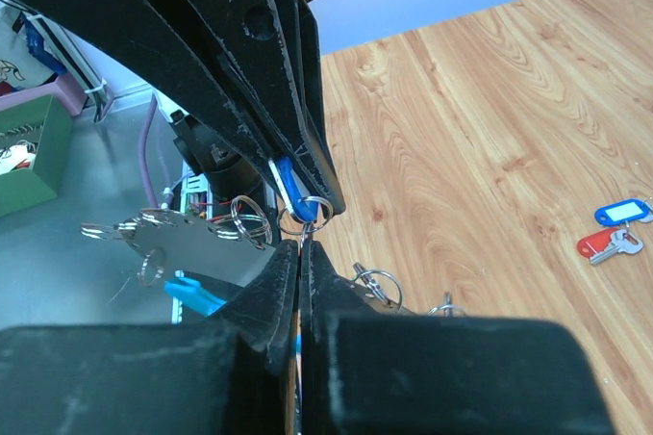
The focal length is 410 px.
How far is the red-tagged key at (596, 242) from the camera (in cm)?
41.0
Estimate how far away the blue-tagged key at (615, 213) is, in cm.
38.0
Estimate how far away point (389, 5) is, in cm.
68.7
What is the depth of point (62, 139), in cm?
68.2
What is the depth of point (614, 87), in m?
0.509
